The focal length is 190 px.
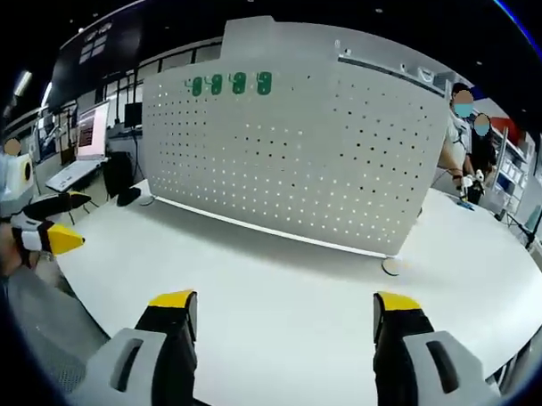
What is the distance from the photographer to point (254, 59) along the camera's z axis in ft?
0.894

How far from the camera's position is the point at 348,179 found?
12.83 inches

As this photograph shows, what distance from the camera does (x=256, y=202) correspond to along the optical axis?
0.410m

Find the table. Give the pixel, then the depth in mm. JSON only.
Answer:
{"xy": [289, 291], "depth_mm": 294}

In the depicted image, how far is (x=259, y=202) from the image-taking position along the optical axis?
407 millimetres

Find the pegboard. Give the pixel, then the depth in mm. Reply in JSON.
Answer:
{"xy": [289, 157], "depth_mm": 343}

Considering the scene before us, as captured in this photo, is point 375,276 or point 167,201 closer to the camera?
point 375,276

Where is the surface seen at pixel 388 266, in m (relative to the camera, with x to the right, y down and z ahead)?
(0.261, 0.143, 0.346)

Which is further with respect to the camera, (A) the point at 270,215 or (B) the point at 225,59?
(A) the point at 270,215

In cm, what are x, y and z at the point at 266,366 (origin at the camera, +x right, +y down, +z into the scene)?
(-1.0, 21.1, 17.6)

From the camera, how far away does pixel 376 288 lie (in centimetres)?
29.7

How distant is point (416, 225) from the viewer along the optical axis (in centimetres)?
50.8

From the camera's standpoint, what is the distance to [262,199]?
1.321 ft

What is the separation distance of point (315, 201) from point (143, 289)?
369 mm

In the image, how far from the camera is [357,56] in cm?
189.2

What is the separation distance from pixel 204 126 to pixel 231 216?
220mm

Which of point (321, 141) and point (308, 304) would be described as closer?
point (308, 304)

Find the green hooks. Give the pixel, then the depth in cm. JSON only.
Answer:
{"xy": [240, 83], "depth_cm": 30.2}

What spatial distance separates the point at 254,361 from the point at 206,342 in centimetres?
7.1

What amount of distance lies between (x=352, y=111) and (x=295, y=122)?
10.2 centimetres
